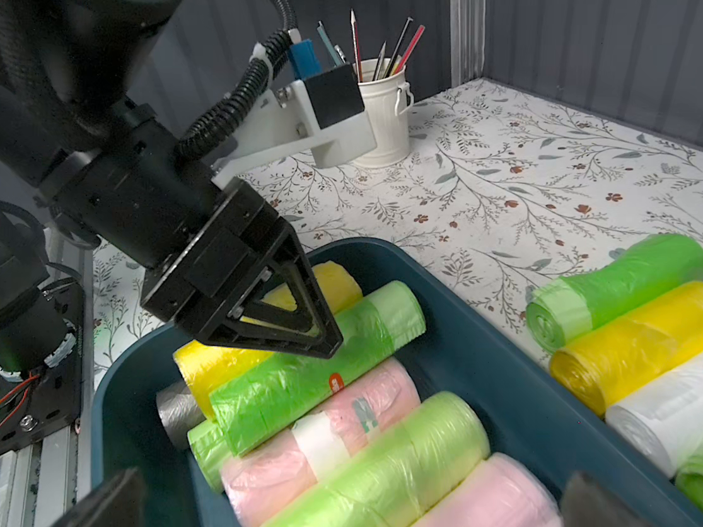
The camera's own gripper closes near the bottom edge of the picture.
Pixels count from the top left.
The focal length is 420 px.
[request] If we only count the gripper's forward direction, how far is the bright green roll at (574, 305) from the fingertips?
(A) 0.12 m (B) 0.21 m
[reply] (B) 0.21 m
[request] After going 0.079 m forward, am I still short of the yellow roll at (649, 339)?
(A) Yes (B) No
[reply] (A) Yes
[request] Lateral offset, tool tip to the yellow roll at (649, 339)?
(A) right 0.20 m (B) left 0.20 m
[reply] (A) right 0.20 m
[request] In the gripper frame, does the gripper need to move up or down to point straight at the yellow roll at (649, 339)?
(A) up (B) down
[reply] (B) down
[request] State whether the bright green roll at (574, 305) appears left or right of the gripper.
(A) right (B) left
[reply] (A) right
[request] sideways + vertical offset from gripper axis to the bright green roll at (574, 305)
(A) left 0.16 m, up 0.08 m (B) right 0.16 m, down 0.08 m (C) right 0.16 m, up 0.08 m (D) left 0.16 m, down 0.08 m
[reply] (B) right 0.16 m, down 0.08 m
